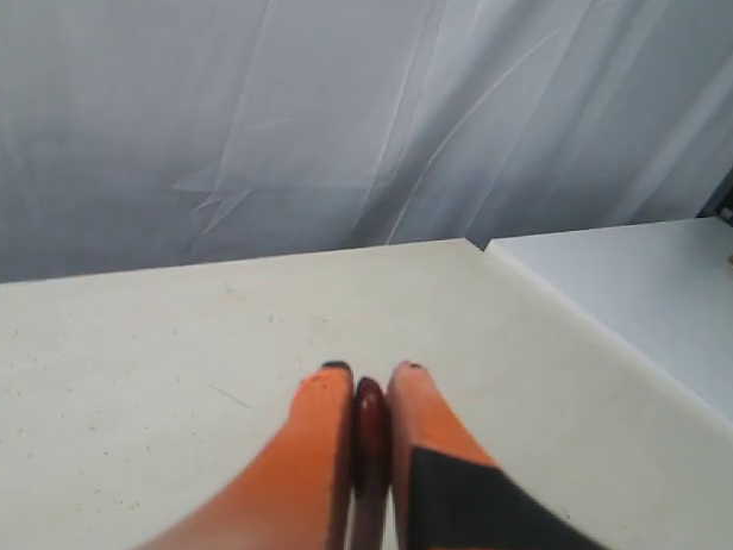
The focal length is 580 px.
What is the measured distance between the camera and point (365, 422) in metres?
0.106

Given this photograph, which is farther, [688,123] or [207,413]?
[688,123]

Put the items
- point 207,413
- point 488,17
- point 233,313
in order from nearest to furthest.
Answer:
1. point 207,413
2. point 233,313
3. point 488,17

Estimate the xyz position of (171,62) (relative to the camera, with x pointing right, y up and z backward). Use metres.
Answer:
(-0.158, 0.172, -0.471)

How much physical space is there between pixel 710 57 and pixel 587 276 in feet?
2.216

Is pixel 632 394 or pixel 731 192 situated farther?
pixel 731 192

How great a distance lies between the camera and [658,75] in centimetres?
105.4

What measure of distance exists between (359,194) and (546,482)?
1.345ft

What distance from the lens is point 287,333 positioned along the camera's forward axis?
1.483 ft

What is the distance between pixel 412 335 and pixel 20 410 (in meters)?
0.309

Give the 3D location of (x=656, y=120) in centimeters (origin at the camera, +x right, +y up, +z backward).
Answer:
(58.3, 31.0, -117.5)

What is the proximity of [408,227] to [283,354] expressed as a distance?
44.8 centimetres

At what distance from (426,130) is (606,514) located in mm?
475

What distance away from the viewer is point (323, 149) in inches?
25.13

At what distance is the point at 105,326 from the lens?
0.380 meters

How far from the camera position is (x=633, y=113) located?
108.7 centimetres

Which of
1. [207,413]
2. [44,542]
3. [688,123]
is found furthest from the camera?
[688,123]

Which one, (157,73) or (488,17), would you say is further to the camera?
(488,17)

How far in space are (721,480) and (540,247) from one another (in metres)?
0.383

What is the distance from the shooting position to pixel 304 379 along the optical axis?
1.357 feet

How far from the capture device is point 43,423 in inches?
12.03

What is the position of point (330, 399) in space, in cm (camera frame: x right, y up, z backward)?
(-0.6, -2.1, -9.9)

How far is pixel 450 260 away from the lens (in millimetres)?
710
